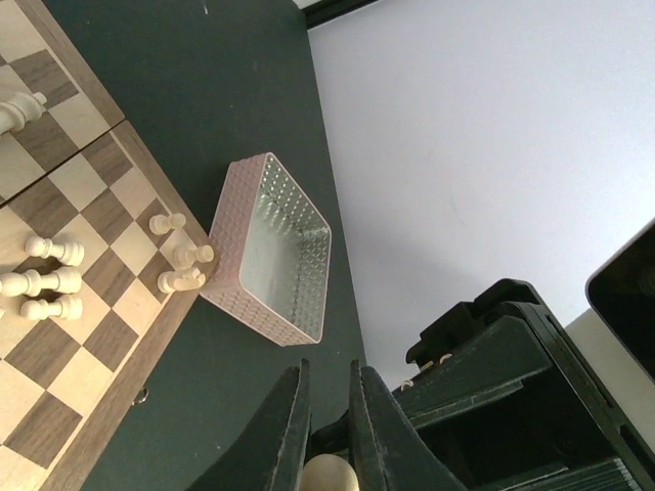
- What's the distance to pixel (22, 73) from the camera position? Measure in centimeters. A rough figure will do.
- 24 cm
- depth of the pink tin at (271, 251)
Measure in centimeters. A rough figure will do.
- 51 cm
- depth from camera for pixel (157, 44)
Measure in centimeters. A rough figure will do.
- 38 cm
- Which is closer: pixel (314, 185), pixel (92, 460)?
- pixel (92, 460)
- So how far away from us is pixel (475, 14) in this picture? Measure in centimeters. A rough figure will do.
- 69 cm
- I'm wondering how far the pink tin at (271, 251) is from pixel (92, 460). Measure in centimeters. A rough figure will do.
- 30 cm
- need distance pixel (22, 73) to pixel (312, 143)
Measure in centimeters. A rough figure will do.
- 48 cm
